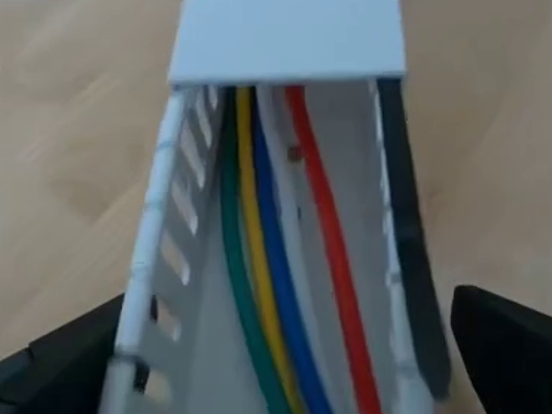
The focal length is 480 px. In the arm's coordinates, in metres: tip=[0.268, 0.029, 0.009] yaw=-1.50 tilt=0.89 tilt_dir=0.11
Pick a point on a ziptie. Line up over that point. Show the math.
Ziptie: at (420, 297)
Going straight down, the gripper lands at: (310, 325)
Gap right in the picture ≈ 0.019 m
Gap up in the picture ≈ -0.007 m (as if seen from straight overhead; perspective puts the point's pixel above the landing spot)
Picture right, in the arm's axes = (cos(yaw), sin(yaw)) = (cos(-1.50), sin(-1.50)) = (0.071, -0.997)
Picture up, in the arm's axes = (-sin(yaw), cos(yaw)) = (0.997, 0.071)
Move = gap right × picture right + gap up × picture up = 0.019 × (0.071, -0.997) + (-0.007) × (0.997, 0.071) = (-0.006, -0.019) m
Target = tip + move = (0.268, 0.029) + (-0.006, -0.019) = (0.262, 0.010) m
Distance to move = √((-0.006)² + (-0.019)²) = 0.01992 m
Lined up to begin with (within 0.02 m)? 0.01992 < 0.02, so yes
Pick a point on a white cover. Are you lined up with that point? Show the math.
White cover: at (286, 21)
Going straight down, the gripper lands at: (310, 325)
Gap right in the picture ≈ -0.003 m
Gap up in the picture ≈ 0.052 m
Picture right, in the arm's axes = (cos(yaw), sin(yaw)) = (cos(-1.50), sin(-1.50)) = (0.071, -0.997)
Picture up, in the arm's axes = (-sin(yaw), cos(yaw)) = (0.997, 0.071)
Move = gap right × picture right + gap up × picture up = -0.003 × (0.071, -0.997) + 0.052 × (0.997, 0.071) = (0.052, 0.007) m
Target = tip + move = (0.268, 0.029) + (0.052, 0.007) = (0.320, 0.036) m
Distance to move = √(0.052² + 0.007²) = 0.052 m
Lined up (within 0.02 m)? 0.052 ≥ 0.02, so no
